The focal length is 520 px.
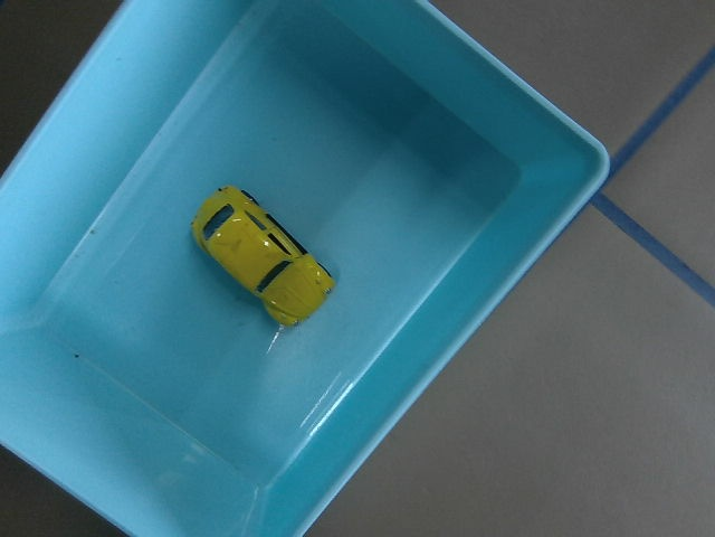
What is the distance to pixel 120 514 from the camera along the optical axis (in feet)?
0.936

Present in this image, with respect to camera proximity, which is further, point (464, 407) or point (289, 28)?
point (464, 407)

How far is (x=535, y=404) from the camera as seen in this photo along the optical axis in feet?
1.239

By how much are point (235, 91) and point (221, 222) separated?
95mm

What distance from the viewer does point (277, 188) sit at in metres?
0.360

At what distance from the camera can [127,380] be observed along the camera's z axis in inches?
14.78

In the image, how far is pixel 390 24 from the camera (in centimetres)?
30.5

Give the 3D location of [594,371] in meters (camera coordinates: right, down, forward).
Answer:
(0.171, 0.076, 0.374)

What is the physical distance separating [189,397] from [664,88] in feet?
1.305

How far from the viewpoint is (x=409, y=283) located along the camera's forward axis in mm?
365

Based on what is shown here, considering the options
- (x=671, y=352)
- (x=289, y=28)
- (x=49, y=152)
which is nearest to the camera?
(x=49, y=152)

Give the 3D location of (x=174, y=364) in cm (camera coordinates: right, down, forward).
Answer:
(-13.3, 7.0, 37.3)

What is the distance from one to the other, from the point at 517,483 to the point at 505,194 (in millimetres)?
214

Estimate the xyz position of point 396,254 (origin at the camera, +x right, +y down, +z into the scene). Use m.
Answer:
(0.026, -0.009, 0.363)

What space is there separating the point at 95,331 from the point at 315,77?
0.238 m

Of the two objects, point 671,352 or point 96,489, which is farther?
point 671,352

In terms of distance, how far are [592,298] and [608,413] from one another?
86 mm

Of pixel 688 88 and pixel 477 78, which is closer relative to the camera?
pixel 477 78

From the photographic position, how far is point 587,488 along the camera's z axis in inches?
15.08

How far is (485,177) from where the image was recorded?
0.358m

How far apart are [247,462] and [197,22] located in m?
0.302

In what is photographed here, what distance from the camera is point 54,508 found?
1.283ft

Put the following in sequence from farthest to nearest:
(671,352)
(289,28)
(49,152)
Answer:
(671,352) > (289,28) > (49,152)
